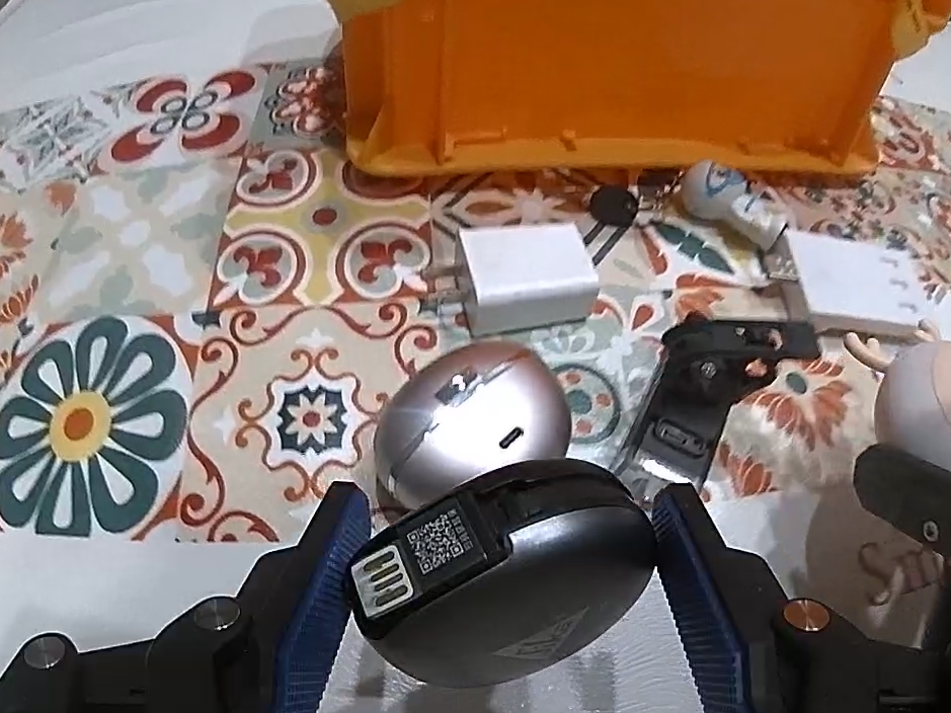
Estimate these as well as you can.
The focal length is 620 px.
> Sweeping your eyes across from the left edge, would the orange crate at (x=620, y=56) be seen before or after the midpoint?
after
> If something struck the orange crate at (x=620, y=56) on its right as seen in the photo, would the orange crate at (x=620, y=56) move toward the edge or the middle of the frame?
the middle
